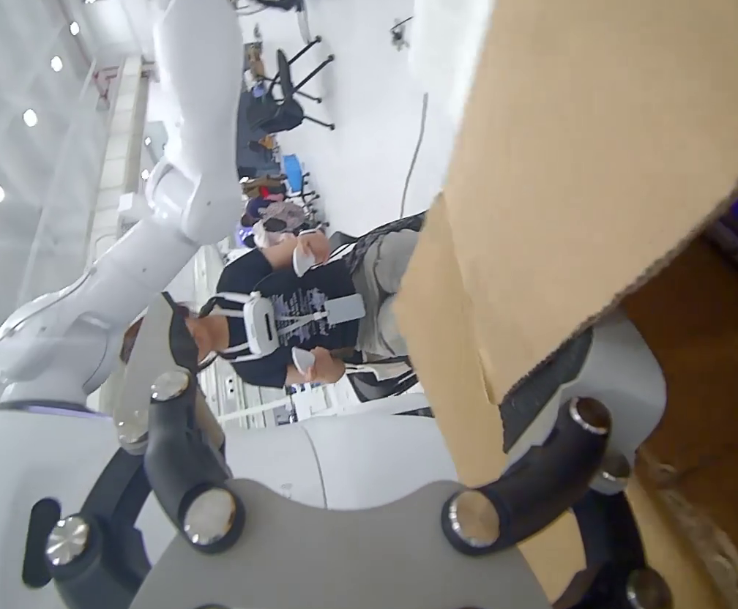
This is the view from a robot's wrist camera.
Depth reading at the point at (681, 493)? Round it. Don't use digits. Ten centimetres
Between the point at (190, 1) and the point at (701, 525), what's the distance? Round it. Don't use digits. Forty centimetres
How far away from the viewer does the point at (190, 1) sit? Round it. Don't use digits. Twenty-four centimetres
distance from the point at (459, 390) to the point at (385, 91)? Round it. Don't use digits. Two hundred sixteen centimetres
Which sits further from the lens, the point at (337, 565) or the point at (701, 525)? The point at (701, 525)
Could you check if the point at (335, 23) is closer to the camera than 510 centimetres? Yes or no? Yes
